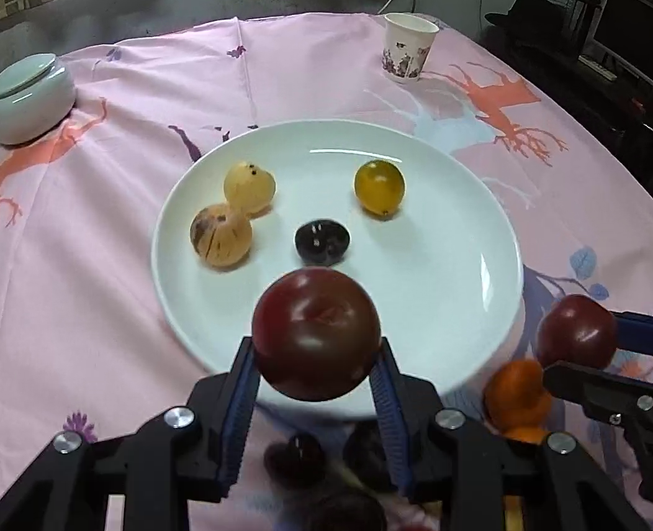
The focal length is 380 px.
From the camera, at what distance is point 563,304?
0.469 ft

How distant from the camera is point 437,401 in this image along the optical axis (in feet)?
0.294

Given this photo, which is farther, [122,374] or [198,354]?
[122,374]

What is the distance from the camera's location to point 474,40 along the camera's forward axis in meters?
1.171

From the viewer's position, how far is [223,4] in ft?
2.893

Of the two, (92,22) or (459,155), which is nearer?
(459,155)

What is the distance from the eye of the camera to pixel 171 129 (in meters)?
0.351

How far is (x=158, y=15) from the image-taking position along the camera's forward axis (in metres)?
0.840

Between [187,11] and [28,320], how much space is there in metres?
1.015

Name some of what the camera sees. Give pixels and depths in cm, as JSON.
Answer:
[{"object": "lidded celadon jar", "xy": [29, 97], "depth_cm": 32.1}, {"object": "white plate", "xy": [437, 302], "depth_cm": 25.3}, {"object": "paper cup", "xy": [408, 38], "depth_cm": 40.4}, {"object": "dark red plum", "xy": [316, 333], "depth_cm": 9.9}, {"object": "yellow tomato", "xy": [380, 187], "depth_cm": 27.5}]

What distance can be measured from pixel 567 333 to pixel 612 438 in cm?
15.4

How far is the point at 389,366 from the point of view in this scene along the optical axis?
0.103 meters

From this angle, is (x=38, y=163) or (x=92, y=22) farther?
(x=92, y=22)

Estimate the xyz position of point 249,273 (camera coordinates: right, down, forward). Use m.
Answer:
(-0.052, 0.006, 0.257)

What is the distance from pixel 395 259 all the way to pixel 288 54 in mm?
378

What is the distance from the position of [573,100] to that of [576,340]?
107.6 centimetres

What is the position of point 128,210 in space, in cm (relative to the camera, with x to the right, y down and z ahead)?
(-16.4, -4.4, 28.5)

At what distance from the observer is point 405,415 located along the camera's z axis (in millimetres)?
84
